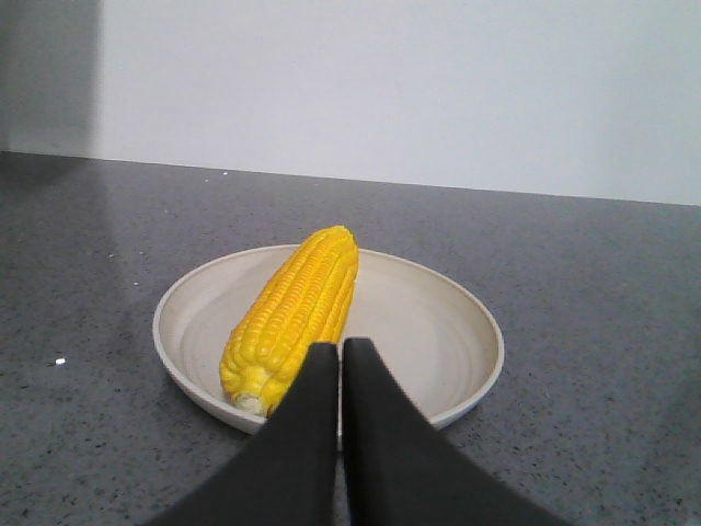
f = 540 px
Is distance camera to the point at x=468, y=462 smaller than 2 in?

No

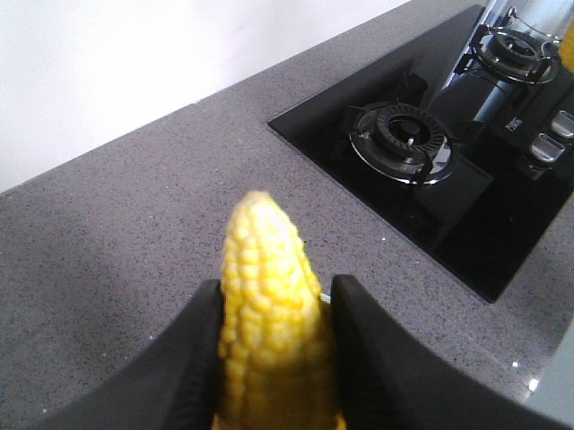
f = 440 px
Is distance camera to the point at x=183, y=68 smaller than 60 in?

Yes

